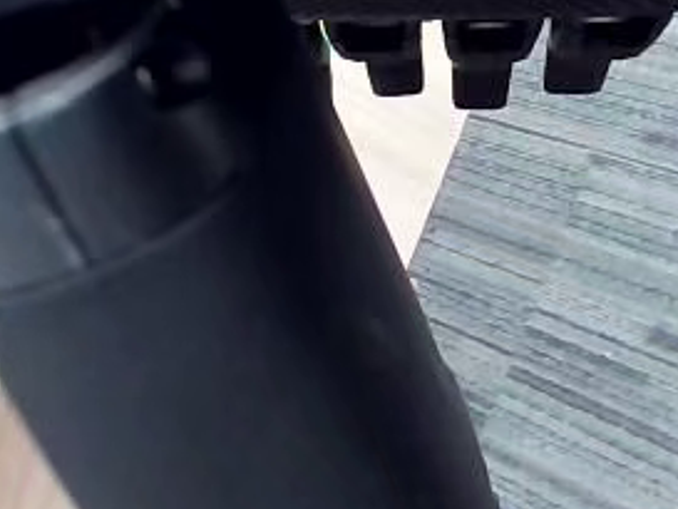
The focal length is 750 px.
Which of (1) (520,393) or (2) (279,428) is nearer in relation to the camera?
(2) (279,428)

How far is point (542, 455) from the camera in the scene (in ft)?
1.97

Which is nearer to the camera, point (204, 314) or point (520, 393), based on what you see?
point (204, 314)

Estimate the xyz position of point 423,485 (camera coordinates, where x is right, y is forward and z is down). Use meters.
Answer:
(0.007, 0.065, 0.020)

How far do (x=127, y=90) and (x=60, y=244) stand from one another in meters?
0.01

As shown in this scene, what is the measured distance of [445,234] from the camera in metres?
0.66

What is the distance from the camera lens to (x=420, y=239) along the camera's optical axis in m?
0.67

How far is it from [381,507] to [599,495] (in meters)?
0.58

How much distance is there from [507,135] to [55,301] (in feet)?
2.03

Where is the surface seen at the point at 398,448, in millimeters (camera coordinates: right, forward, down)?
(5, 63, 16)

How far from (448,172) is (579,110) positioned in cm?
12.5

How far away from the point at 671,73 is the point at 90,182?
0.61 meters

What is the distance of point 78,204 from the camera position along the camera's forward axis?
0.05 m

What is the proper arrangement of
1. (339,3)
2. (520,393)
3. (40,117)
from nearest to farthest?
(40,117), (339,3), (520,393)

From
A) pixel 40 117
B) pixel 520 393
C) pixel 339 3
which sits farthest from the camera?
pixel 520 393

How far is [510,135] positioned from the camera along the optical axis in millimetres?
638

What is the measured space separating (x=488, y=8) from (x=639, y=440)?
1.846 feet

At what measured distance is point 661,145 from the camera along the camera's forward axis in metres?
0.58

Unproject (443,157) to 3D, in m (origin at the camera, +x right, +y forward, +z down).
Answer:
(0.093, 0.659, -0.087)

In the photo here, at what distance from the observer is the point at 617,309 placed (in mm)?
582

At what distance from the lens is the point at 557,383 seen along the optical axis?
0.60 m

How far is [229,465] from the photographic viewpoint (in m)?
0.06

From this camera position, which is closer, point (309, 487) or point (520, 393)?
point (309, 487)
